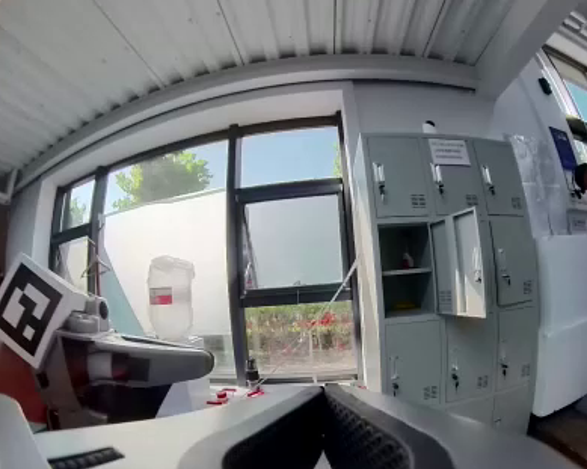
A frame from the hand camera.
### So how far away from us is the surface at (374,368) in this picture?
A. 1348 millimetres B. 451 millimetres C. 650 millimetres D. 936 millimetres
D.

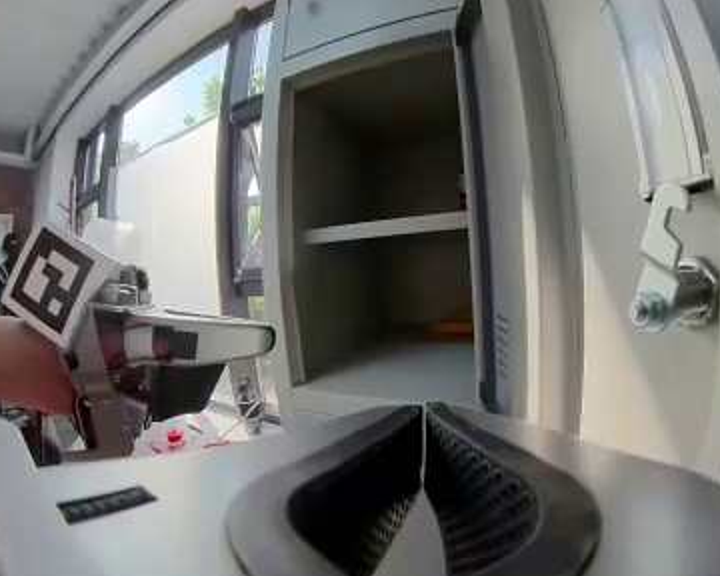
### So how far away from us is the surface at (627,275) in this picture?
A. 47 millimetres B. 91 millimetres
B.

